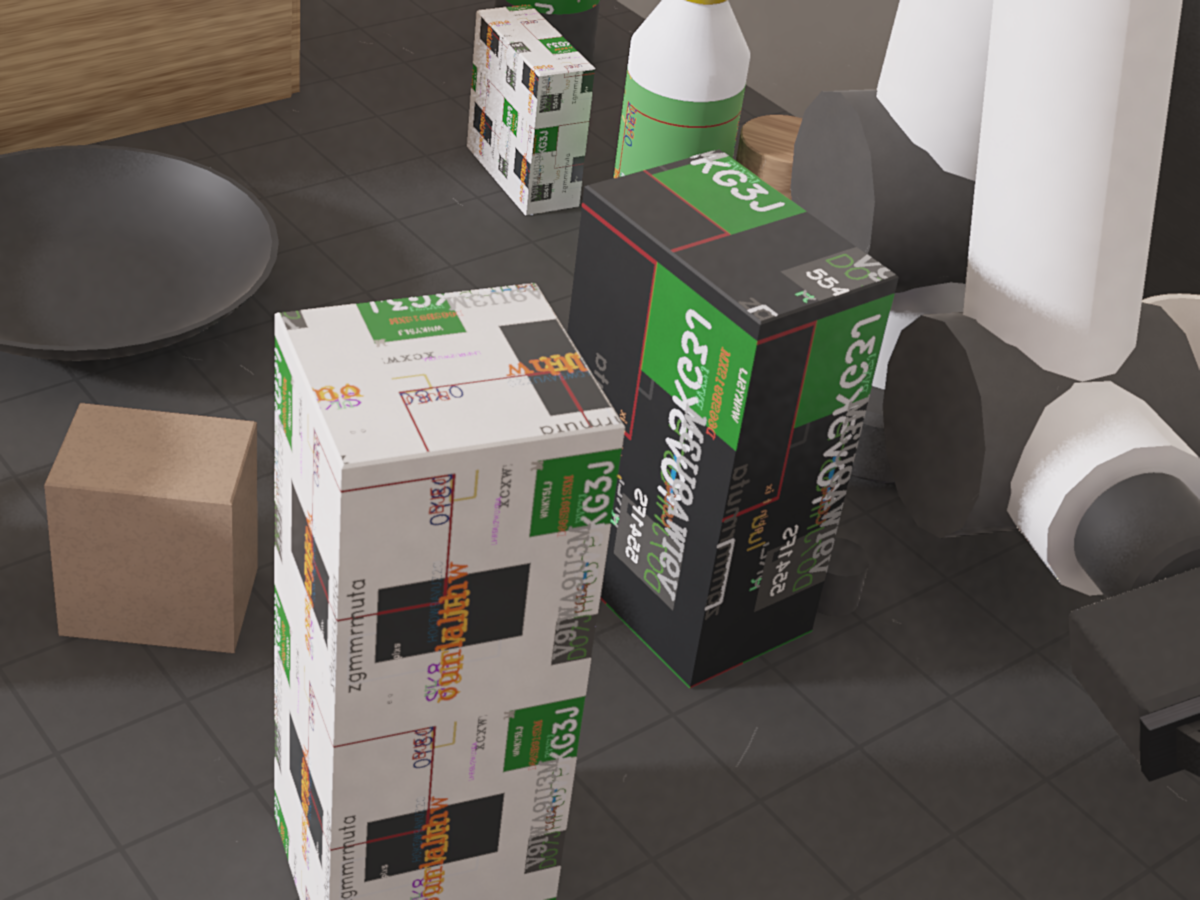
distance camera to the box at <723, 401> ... 61.0 centimeters
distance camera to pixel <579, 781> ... 64.0 centimeters
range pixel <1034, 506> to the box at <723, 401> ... 12.2 centimeters
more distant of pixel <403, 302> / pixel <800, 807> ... pixel <800, 807>
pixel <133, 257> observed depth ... 86.0 centimeters
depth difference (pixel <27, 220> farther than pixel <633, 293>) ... 23.1 centimeters
